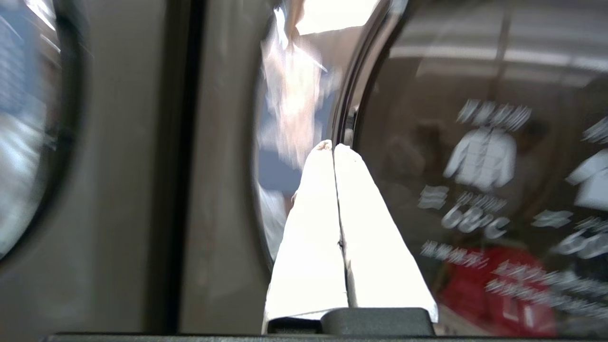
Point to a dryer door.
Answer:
[475, 166]

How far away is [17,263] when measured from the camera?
1.039 feet

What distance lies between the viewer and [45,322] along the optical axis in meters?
0.327

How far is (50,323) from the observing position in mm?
328

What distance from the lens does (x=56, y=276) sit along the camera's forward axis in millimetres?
336

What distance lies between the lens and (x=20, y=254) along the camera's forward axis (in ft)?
1.042
